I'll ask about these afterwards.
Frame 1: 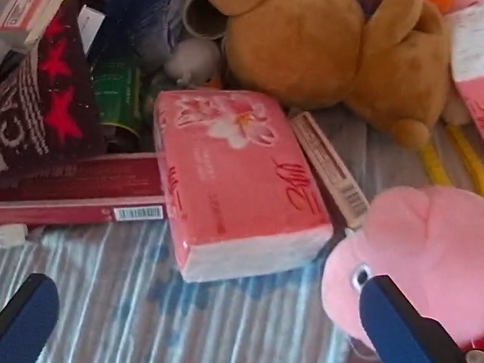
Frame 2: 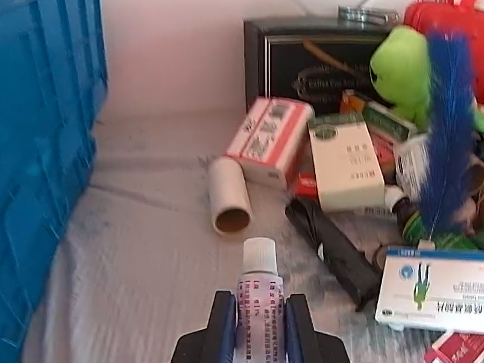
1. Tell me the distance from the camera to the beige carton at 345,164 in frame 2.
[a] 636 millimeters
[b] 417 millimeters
[b]
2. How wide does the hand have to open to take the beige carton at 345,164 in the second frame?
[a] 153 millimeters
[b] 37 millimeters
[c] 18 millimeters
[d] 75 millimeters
[d]
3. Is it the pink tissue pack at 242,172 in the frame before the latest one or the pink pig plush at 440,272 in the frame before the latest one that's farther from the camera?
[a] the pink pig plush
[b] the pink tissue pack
[b]
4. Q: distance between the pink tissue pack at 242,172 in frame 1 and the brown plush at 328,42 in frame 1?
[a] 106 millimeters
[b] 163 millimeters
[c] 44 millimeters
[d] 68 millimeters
[a]
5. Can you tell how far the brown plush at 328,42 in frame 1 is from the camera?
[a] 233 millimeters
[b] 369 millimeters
[a]
